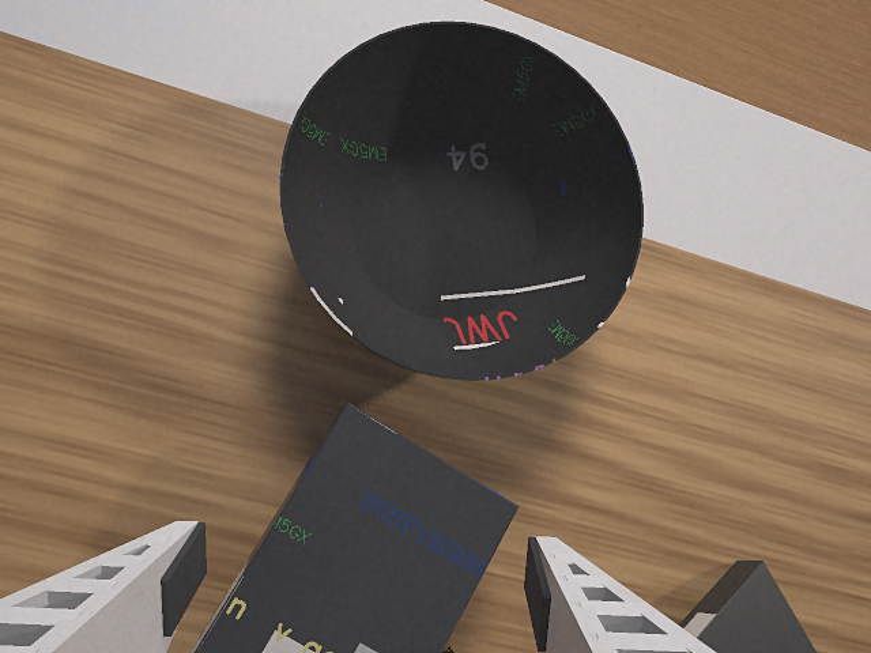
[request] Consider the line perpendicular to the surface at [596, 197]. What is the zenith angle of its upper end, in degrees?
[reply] 57°
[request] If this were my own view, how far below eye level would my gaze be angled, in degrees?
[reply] 76°
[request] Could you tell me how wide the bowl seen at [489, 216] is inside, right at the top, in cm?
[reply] 14.5cm
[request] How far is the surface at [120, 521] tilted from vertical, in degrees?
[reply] 90°
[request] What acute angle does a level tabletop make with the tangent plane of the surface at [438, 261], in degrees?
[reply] 0°
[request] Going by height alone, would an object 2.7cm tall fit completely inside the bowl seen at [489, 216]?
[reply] Yes
